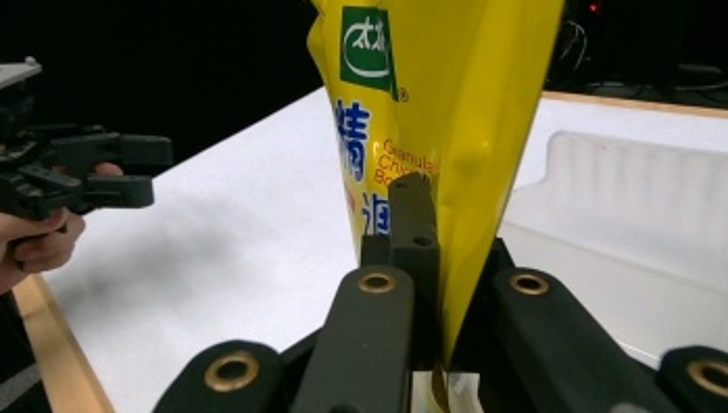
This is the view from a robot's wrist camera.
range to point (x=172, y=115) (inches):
45.0
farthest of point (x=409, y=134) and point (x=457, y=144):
point (x=409, y=134)
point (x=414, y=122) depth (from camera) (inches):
4.2
